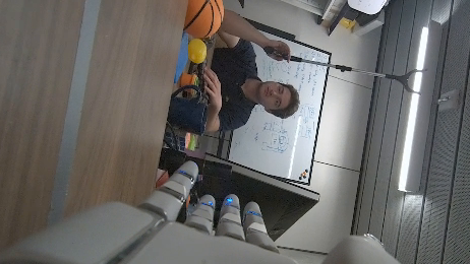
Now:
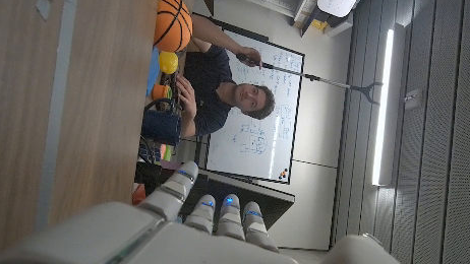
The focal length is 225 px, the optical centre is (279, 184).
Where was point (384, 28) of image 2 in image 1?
[417, 27]
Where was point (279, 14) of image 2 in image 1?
[306, 12]
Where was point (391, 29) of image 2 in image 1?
[426, 28]
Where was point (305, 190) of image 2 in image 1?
[325, 193]
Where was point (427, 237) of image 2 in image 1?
[459, 249]
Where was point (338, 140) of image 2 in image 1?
[362, 143]
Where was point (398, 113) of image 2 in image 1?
[430, 115]
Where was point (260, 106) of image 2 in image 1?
[284, 104]
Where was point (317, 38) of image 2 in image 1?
[345, 36]
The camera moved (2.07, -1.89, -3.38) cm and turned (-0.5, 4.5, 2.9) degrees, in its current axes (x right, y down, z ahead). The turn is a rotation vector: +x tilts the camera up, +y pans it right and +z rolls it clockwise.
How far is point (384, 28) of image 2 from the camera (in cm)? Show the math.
Match in image 1: (417, 27)
Lens distortion: small, but non-square pixels can throw off triangulation
Depth ≈ 205.9 cm
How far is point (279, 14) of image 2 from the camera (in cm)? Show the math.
Match in image 1: (306, 12)
Lens distortion: small, but non-square pixels can throw off triangulation
Depth ≈ 225.0 cm
